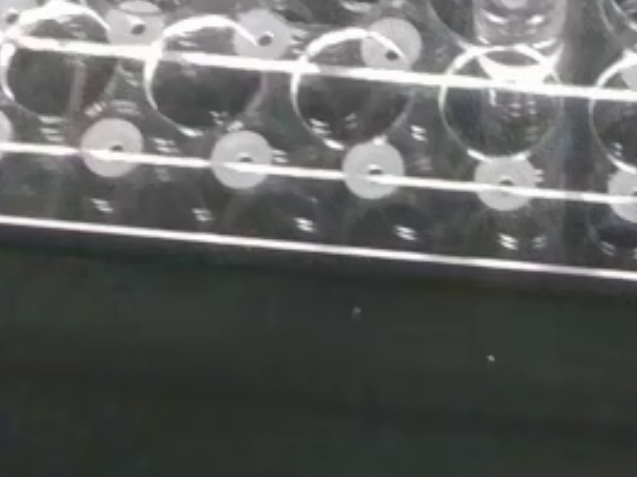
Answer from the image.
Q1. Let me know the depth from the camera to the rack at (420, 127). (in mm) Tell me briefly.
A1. About 267 millimeters.

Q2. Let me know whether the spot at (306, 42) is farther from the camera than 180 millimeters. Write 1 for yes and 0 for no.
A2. 1

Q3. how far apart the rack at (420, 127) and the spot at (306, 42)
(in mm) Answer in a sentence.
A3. I get 26 millimeters.

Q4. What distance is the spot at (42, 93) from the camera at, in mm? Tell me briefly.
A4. Roughly 281 millimeters.

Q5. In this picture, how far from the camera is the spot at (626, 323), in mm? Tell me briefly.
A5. About 256 millimeters.

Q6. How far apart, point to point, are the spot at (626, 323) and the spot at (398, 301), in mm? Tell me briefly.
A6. Estimated: 41 millimeters.

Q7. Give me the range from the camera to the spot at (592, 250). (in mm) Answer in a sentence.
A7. The depth is 261 millimeters.

